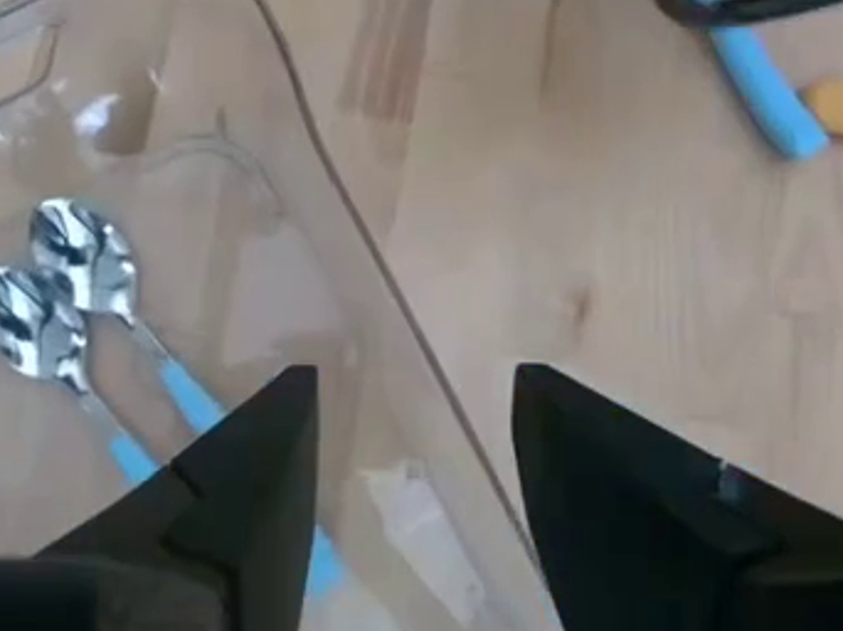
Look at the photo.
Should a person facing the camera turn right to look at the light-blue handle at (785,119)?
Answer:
no
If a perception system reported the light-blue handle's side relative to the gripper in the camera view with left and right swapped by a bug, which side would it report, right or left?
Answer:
left
